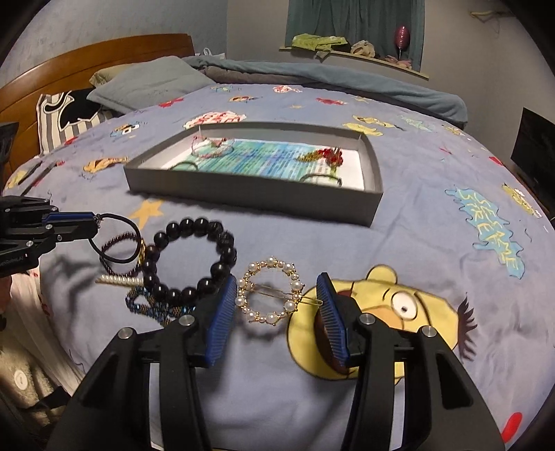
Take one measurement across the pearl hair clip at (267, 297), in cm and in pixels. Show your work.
Physical size ≈ 3.8 cm
Endpoints: (245, 314), (298, 274)
Size in the image = √((298 - 245)² + (314 - 274)²) = 66 px
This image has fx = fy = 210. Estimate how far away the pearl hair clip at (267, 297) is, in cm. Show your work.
Distance from the camera = focal length × physical size / size in the image = 210 × 3.8 / 66 = 12.1 cm
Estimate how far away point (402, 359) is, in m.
0.06
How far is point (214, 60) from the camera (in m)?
1.06
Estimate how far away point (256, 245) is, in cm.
16.3
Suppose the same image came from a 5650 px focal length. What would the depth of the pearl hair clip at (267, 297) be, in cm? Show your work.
Distance from the camera = focal length × physical size / size in the image = 5650 × 3.8 / 66 = 325.3 cm
